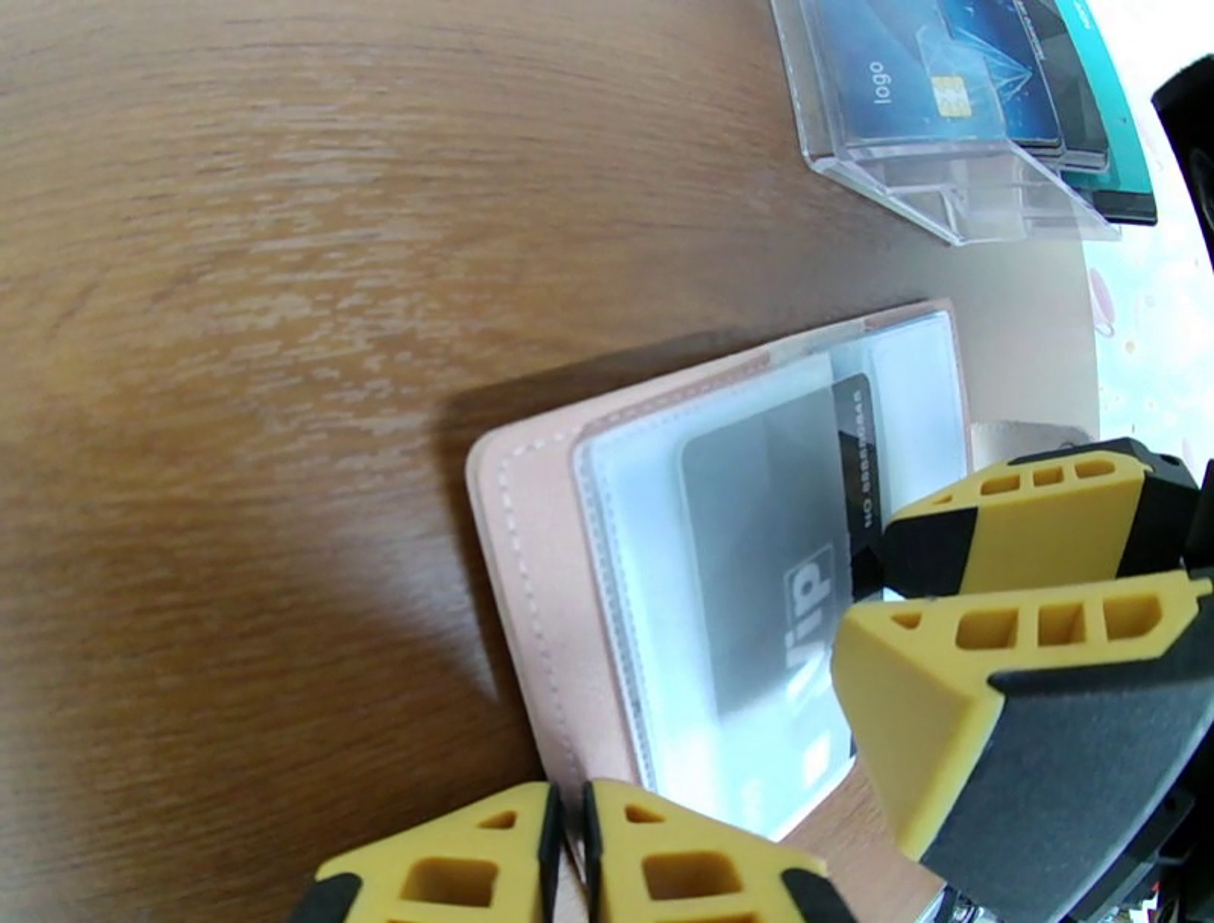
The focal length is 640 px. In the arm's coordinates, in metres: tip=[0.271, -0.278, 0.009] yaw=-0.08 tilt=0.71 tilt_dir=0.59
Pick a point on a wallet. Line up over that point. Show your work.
Wallet: at (645, 547)
Spot straight below the gripper: (581, 782)
Error right in the picture ≈ 0.005 m
Error up in the picture ≈ 0.040 m
Picture right, in the arm's axes = (cos(yaw), sin(yaw)) = (cos(-0.08), sin(-0.08)) = (0.997, -0.080)
Picture up, in the arm's axes = (-sin(yaw), cos(yaw)) = (0.080, 0.997)
Move = error right × picture right + error up × picture up = 0.005 × (0.997, -0.080) + 0.040 × (0.080, 0.997) = (0.008, 0.039) m
Target = tip + move = (0.271, -0.278) + (0.008, 0.039) = (0.279, -0.239) m
Distance to move = √(0.008² + 0.039²) = 0.040 m
Lined up already (within 0.02 m)? 0.040 ≥ 0.02, so no
